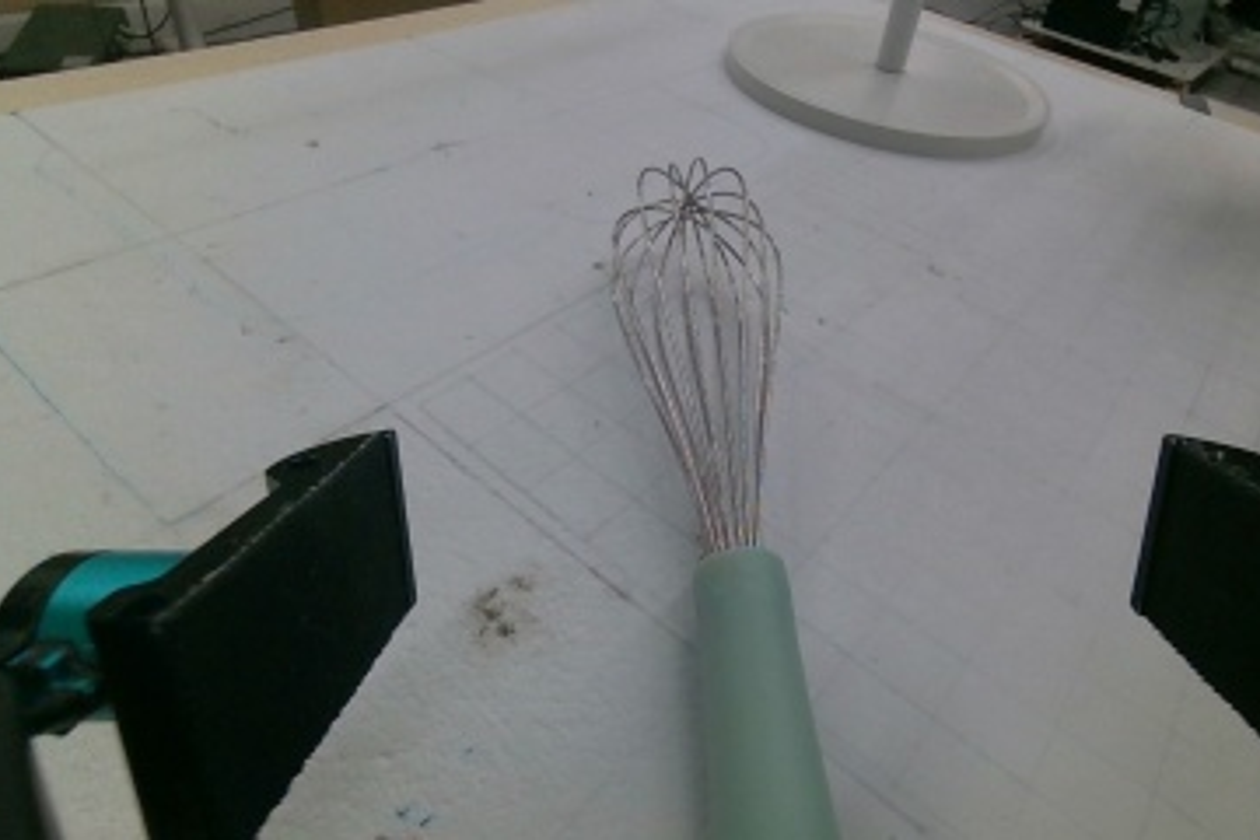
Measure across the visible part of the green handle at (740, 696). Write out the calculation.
Actual size ≈ 2.2 cm
Opposite edges: (700, 699), (805, 693)
Size in pixels = √((805 - 700)² + (699 - 693)²) = 105 px
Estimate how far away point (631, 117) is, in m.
0.414
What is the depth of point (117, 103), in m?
0.346
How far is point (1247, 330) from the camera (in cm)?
33.4
